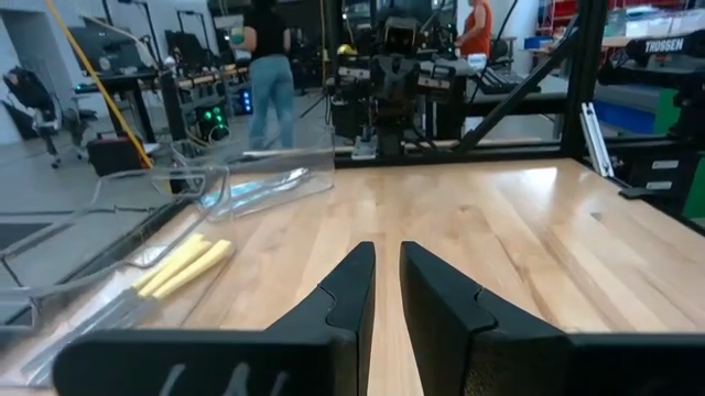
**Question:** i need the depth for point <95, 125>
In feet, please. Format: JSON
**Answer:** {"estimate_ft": 13.1}

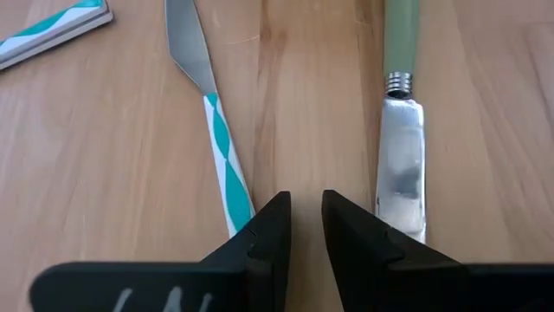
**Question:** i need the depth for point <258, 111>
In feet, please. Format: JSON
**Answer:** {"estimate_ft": 0.4}

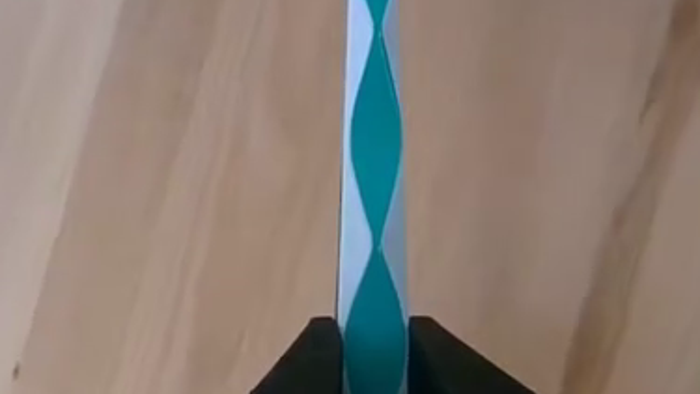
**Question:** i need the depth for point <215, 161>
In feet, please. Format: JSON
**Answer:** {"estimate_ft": 0.7}

